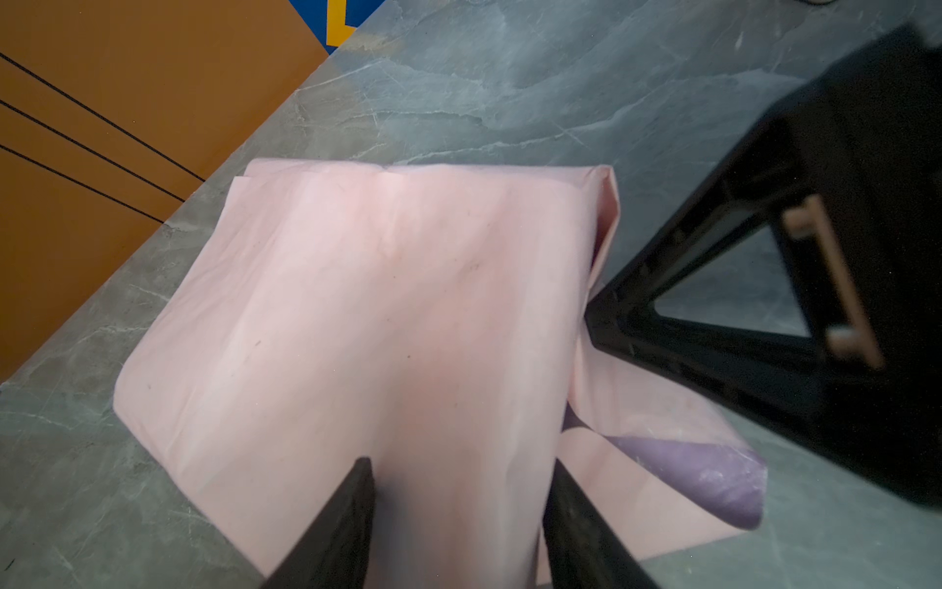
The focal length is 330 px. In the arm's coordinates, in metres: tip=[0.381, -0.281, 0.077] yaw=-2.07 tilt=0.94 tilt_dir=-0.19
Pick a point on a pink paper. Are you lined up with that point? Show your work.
Pink paper: at (368, 322)
Where the gripper would land if lowered straight down: (512, 466)
Offset right in the image ≈ -0.030 m
Offset up in the image ≈ 0.046 m
Image right, in the arm's axes = (cos(yaw), sin(yaw)) = (cos(-2.07), sin(-2.07)) = (-0.479, -0.878)
Image up, in the arm's axes = (-sin(yaw), cos(yaw)) = (0.878, -0.479)
Move = offset right × image right + offset up × image up = -0.030 × (-0.479, -0.878) + 0.046 × (0.878, -0.479) = (0.055, 0.004) m
New position = tip + move = (0.381, -0.281) + (0.055, 0.004) = (0.436, -0.277) m
Distance to move = √(0.055² + 0.004²) = 0.055 m
Lined up (within 0.02 m)? 0.055 ≥ 0.02, so no
